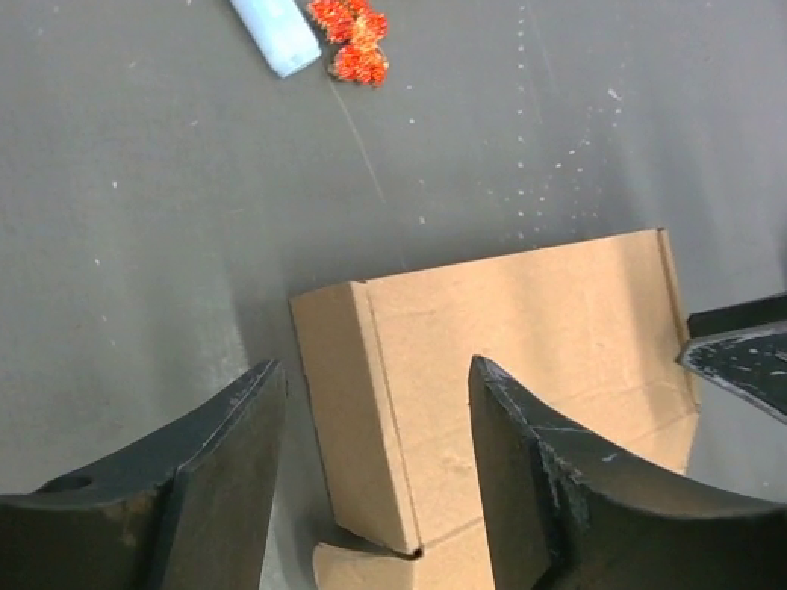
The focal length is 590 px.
(1) Name the horizontal side of the box at pixel [580, 319], as seen in the picture, where the gripper is. Return JSON.
Solution: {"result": "left"}
(2) Looking at this image, is the red glitter star placed to the right or the left of the box at pixel [580, 319]? Return JSON.
Solution: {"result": "left"}
(3) Along the gripper's pointing axis, does a displacement of 0.4 m leave the fingertips short of the plane level with the red glitter star? Return JSON.
Solution: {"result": false}
